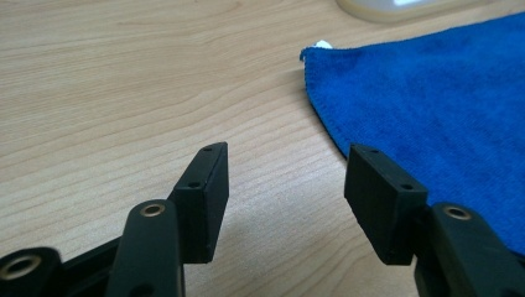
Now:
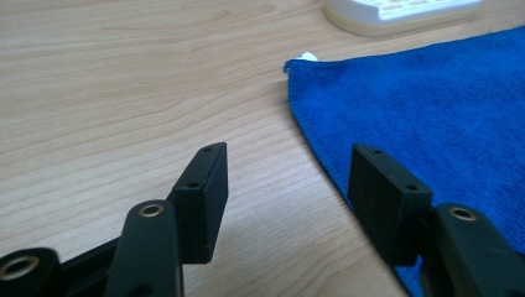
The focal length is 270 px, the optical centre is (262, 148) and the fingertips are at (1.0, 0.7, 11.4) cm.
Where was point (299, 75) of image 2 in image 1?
[316, 63]
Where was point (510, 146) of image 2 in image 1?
out of view
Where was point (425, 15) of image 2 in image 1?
out of view
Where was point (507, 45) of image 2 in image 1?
out of view
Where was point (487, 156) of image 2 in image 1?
[511, 140]
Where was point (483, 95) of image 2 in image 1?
[506, 78]
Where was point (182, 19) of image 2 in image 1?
[195, 12]
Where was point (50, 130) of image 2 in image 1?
[73, 124]
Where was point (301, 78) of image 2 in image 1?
[318, 66]
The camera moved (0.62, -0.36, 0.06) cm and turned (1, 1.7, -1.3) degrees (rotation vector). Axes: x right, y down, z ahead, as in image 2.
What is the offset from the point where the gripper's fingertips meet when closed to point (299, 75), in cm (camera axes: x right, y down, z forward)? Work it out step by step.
In image 1: (316, 63)
Lens distortion: small
Without the rotation = (316, 63) rotated by (-1, -1.7, 1.3) degrees = (309, 70)
Parallax in x = 309 - 299 = 10 px
Pixels from centre = 309 - 262 = 47 px
Depth = (focal length · move right - pixels from centre · move ahead) / parallax = (270 · 0.62 - 47 · 0.06) / 10 = (167.4 - 2.82) / 10 = 164.58 / 10 = 16.5 cm
Right of the camera = (x - centre x) · depth / focal length = (299 - 262) · 16.5 / 270 = 2.3 cm
Down from the camera = (y - centre y) · depth / focal length = (75 - 148) · 16.5 / 270 = -4.5 cm
Offset = (right, down, depth) - fingertips = (2.3, -4.5, 16.5) - (1.0, 0.7, 11.4) = (1.3, -5.2, 5.1) cm
Would closing now pinch that exact spot? no
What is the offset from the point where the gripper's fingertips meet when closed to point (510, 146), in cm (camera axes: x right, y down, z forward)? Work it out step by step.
In image 1: out of view, so can't triangulate
Estimated depth ≈ 15.7 cm
Right of the camera ≈ 14.6 cm
Down from the camera ≈ -0.1 cm
Offset = (right, down, depth) - fingertips = (14.6, -0.1, 15.7) - (1.0, 0.7, 11.4) = (13.6, -0.8, 4.3) cm
Would closing now pinch that exact spot? no
